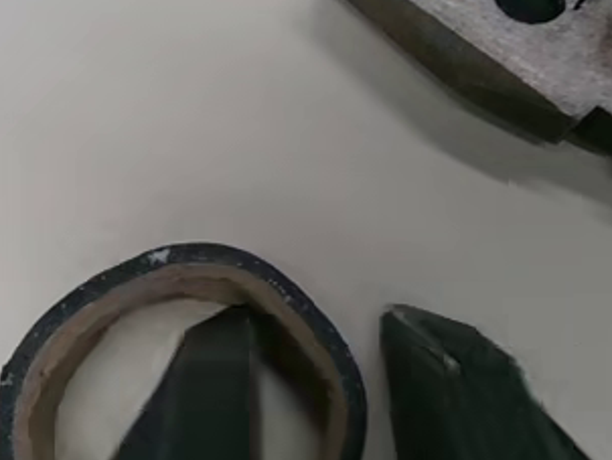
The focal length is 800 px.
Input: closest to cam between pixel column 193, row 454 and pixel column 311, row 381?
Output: pixel column 193, row 454
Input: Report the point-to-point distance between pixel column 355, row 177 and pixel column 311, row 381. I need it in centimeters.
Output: 3.1
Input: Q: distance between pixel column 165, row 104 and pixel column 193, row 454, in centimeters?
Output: 5.9
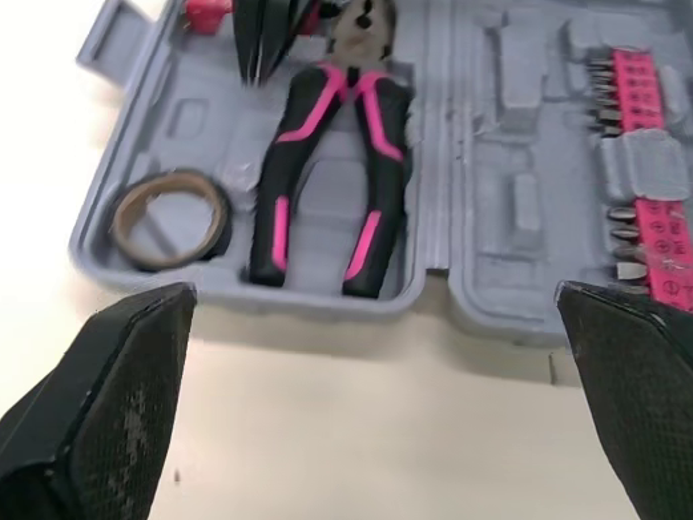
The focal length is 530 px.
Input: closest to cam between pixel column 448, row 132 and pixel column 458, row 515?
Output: pixel column 458, row 515
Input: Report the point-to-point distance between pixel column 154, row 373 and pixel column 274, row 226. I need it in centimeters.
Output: 10.6
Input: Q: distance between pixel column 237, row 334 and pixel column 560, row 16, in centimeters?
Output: 21.5
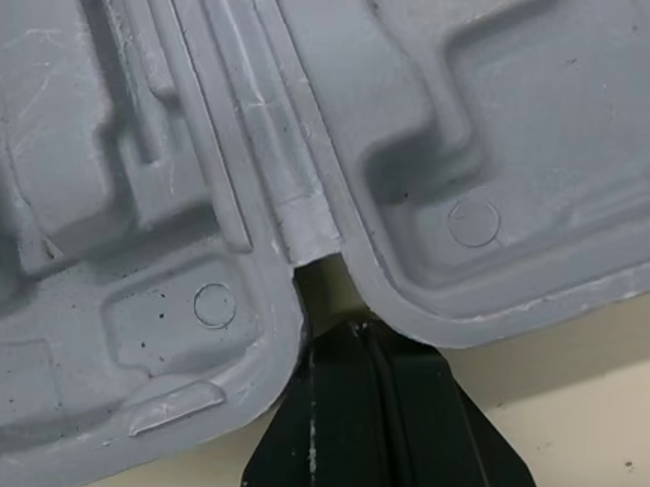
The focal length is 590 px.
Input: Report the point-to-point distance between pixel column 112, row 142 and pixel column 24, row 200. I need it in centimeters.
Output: 1.8
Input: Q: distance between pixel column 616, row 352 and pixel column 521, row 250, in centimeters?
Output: 2.7
